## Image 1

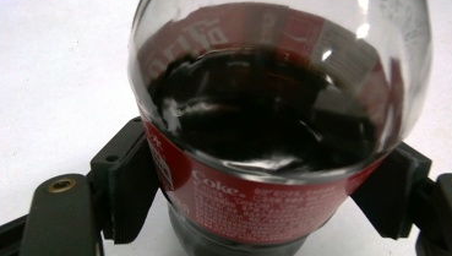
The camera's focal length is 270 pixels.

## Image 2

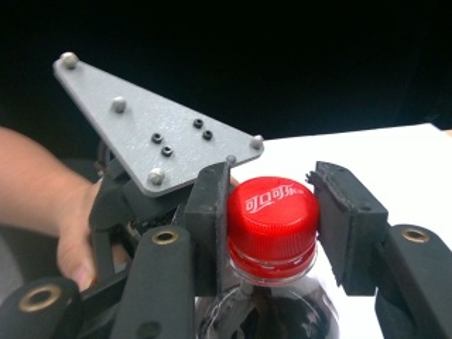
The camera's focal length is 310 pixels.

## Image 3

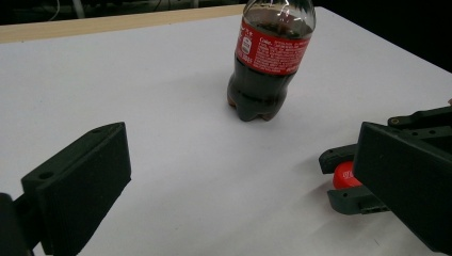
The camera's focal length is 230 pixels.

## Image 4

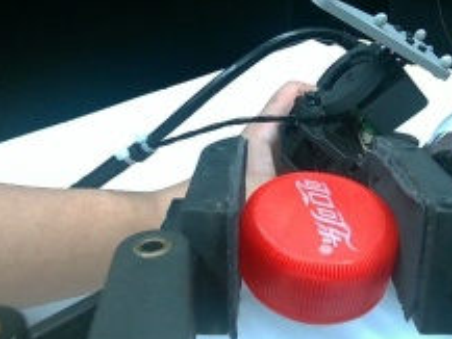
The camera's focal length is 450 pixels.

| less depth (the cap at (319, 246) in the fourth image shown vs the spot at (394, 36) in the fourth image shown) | The cap at (319, 246) in the fourth image shown. |
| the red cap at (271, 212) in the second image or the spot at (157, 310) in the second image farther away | The red cap at (271, 212) in the second image. |
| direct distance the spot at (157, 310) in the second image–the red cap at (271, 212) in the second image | 4.5 centimetres. |
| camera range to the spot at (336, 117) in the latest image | 20.7 centimetres. |
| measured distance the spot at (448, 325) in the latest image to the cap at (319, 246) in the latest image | 2.6 centimetres. |
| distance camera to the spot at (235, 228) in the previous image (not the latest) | 17.2 centimetres. |
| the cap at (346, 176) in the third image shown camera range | 17.7 centimetres. |
